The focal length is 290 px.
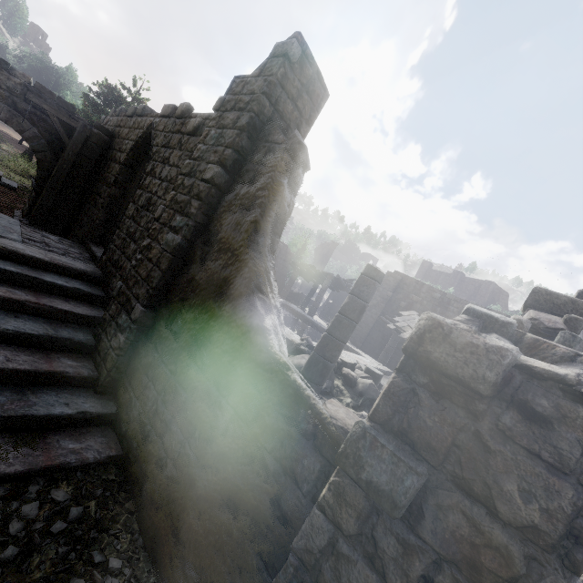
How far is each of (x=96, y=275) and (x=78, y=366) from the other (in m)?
2.90

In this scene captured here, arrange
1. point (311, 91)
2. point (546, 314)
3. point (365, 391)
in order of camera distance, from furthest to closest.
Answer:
point (365, 391) > point (311, 91) > point (546, 314)

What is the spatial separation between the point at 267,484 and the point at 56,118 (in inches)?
447

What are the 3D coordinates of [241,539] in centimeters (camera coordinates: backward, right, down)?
(-306, -52, 261)

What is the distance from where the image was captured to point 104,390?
542cm

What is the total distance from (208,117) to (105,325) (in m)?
5.05

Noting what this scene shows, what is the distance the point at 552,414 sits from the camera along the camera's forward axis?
1.77 metres

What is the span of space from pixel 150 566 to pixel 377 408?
376 centimetres

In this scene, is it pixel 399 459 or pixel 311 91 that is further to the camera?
pixel 311 91

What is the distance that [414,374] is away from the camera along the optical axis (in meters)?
2.28

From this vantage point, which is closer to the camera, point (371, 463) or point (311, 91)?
point (371, 463)

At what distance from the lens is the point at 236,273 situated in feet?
14.6

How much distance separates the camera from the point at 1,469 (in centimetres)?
366

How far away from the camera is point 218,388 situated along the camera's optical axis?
4.00 metres

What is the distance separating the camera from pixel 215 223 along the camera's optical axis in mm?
5168

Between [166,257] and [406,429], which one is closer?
[406,429]

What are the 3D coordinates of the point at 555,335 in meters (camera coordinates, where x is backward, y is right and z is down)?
(-3.88, 3.51, 0.59)

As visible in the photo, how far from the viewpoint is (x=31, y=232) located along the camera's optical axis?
26.3ft

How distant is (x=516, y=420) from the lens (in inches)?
73.2

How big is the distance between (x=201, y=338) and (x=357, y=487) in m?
3.05

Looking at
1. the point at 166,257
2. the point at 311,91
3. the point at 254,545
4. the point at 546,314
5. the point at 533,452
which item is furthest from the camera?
the point at 311,91

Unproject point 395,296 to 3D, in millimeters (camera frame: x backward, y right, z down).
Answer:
(-23031, 8241, 396)

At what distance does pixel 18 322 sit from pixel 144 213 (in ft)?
11.3
